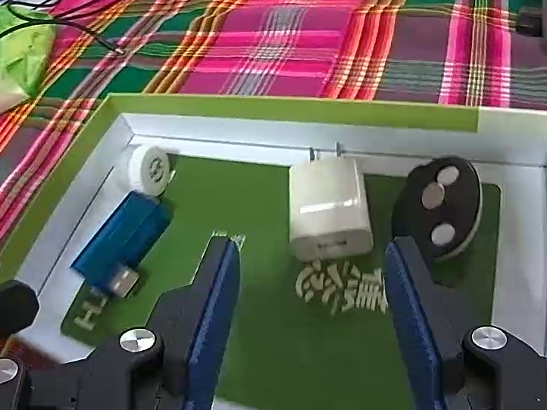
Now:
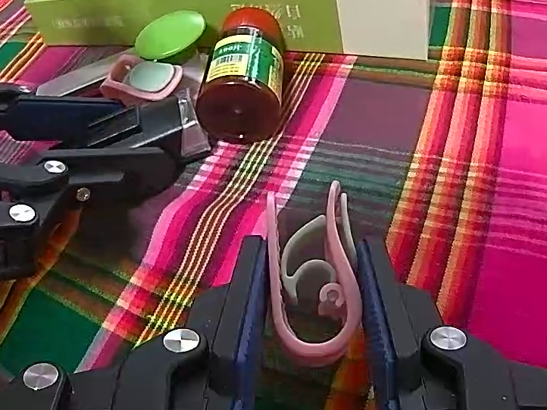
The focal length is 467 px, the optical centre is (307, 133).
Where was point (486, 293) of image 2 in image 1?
out of view
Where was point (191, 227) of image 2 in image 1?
out of view
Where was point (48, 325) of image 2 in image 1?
out of view
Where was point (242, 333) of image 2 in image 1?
on the gripper
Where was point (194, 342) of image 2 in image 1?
on the gripper
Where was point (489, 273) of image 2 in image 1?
out of view
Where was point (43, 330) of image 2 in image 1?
out of view
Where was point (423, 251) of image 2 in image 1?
out of view
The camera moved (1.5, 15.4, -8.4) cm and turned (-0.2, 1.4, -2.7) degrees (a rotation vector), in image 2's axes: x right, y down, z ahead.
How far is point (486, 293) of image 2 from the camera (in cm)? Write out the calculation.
Same point in image 1: out of view, so can't triangulate
Depth by eye ≈ 12.1 cm
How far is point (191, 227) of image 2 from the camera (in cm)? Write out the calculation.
Same point in image 1: out of view, so can't triangulate
Depth by eye ≈ 15.5 cm
